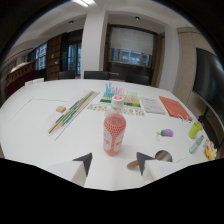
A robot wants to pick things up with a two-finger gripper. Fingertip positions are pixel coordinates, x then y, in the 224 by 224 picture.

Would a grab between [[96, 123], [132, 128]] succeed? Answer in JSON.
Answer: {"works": false, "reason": "misses"}

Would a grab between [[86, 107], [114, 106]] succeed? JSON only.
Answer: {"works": false, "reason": "finger_hits_object"}

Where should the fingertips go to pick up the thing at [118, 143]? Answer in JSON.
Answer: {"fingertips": [[102, 108], [130, 112]]}

